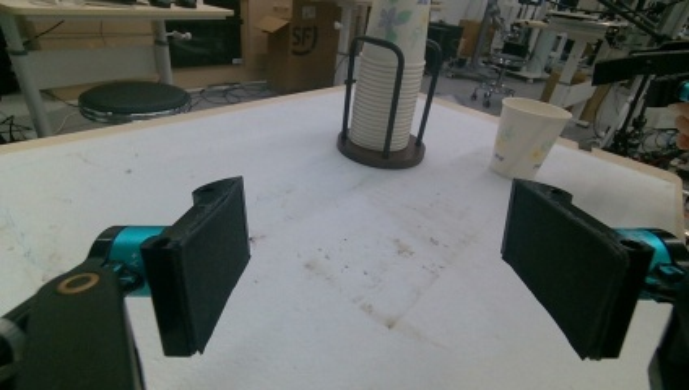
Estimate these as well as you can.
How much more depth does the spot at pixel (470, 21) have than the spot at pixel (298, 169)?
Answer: It's 347.9cm deeper.
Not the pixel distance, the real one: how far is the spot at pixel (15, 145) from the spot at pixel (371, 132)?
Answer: Estimated: 35.9cm.
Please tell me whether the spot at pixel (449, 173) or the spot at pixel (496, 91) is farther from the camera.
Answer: The spot at pixel (496, 91) is the more distant one.
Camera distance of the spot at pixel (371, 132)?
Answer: Approximately 39.7cm.
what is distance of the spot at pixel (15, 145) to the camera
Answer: Its depth is about 34.5cm.
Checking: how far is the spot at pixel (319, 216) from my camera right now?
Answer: The spot at pixel (319, 216) sits about 30.2cm away.
